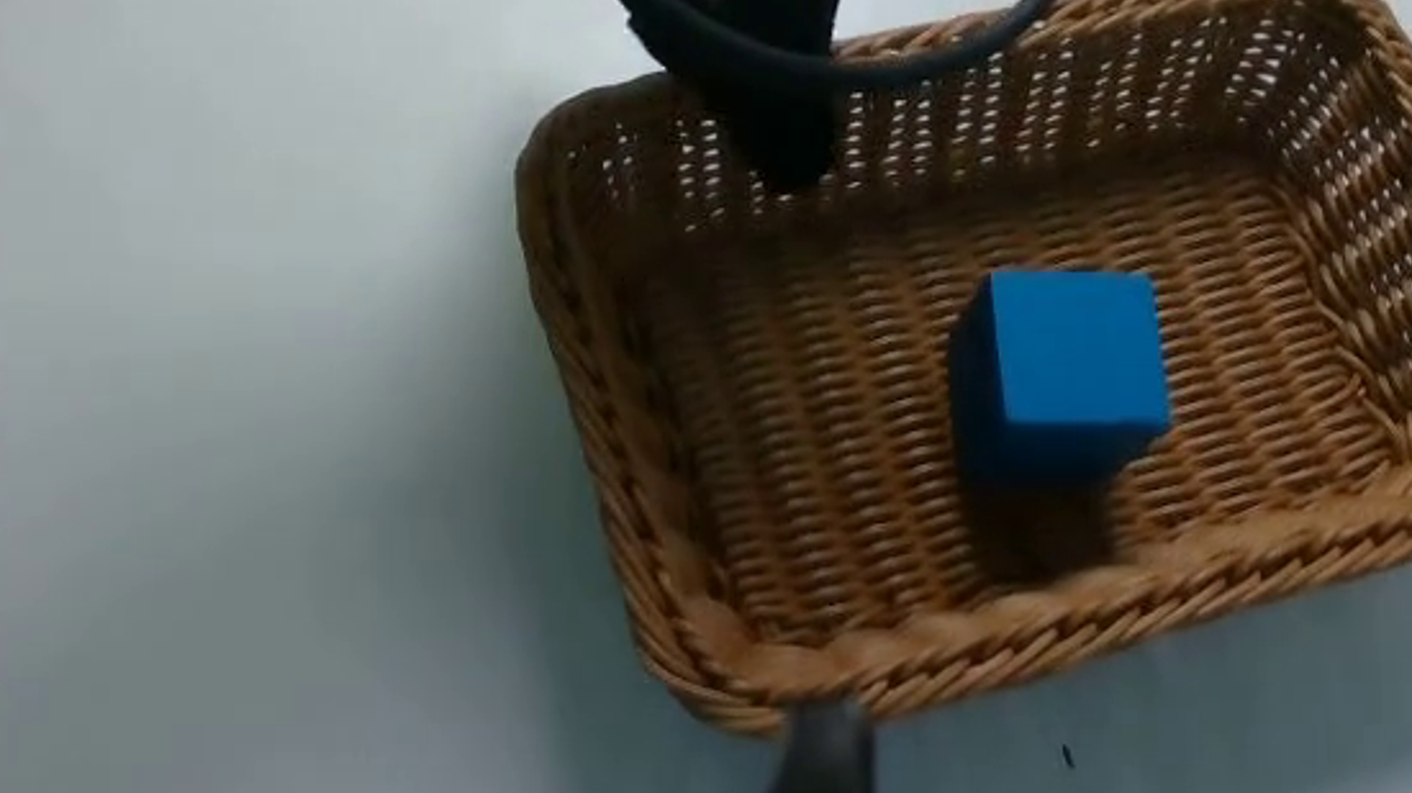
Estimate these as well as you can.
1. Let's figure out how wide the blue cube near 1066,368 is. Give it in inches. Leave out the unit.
2.7
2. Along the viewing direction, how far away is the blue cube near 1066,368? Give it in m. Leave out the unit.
0.446
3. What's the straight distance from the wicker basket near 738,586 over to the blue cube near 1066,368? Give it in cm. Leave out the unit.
11.6
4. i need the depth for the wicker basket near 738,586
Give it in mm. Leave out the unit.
465
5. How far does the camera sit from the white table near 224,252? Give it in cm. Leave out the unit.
48.4
